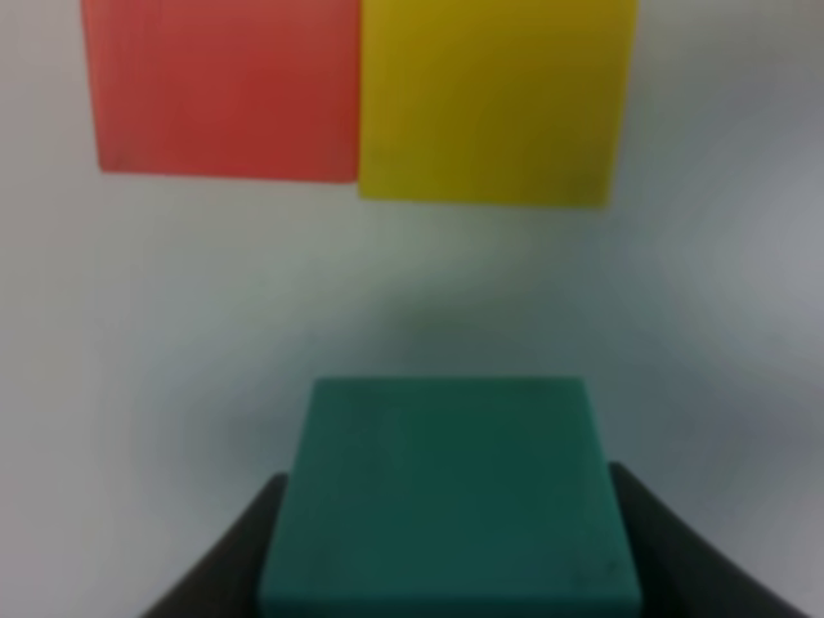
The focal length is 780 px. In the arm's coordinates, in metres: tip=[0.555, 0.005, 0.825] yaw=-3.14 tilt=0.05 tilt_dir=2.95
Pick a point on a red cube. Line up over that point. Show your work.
Red cube: pixel (227, 84)
Where the gripper would land: (402, 327)
Offset right in the image: about -0.030 m
Offset up in the image: about 0.058 m
Image right, in the arm's axes = (cos(yaw), sin(yaw)) = (cos(-3.14), sin(-3.14)) = (-1.000, -0.002)
Image up, in the arm's axes = (-sin(yaw), cos(yaw)) = (0.002, -1.000)
Move = offset right * image right + offset up * image up = -0.030 * (-1.000, -0.002) + 0.058 * (0.002, -1.000) = (0.030, -0.058) m
Goal = tip + move = (0.555, 0.005) + (0.030, -0.058) = (0.585, -0.053) m
Length of the move = sqrt(0.030^2 + (-0.058)^2) = 0.065 m
Lined up before moving (within 0.02 m)? 0.065 >= 0.02, so no
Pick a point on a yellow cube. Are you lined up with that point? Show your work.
Yellow cube: pixel (496, 95)
Where the gripper would land: (402, 327)
Offset right in the image: about 0.011 m
Offset up in the image: about 0.057 m
Image right, in the arm's axes = (cos(yaw), sin(yaw)) = (cos(-3.14), sin(-3.14)) = (-1.000, -0.002)
Image up, in the arm's axes = (-sin(yaw), cos(yaw)) = (0.002, -1.000)
Move = offset right * image right + offset up * image up = 0.011 * (-1.000, -0.002) + 0.057 * (0.002, -1.000) = (-0.011, -0.057) m
Goal = tip + move = (0.555, 0.005) + (-0.011, -0.057) = (0.544, -0.052) m
Length of the move = sqrt((-0.011)^2 + (-0.057)^2) = 0.058 m
Lined up (within 0.02 m)? 0.058 >= 0.02, so no
